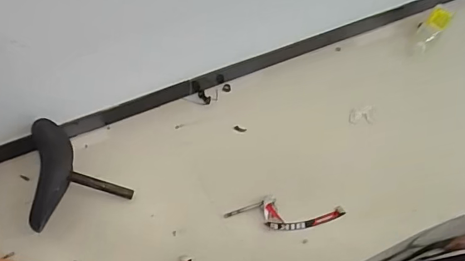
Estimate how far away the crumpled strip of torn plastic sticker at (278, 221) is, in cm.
87.5
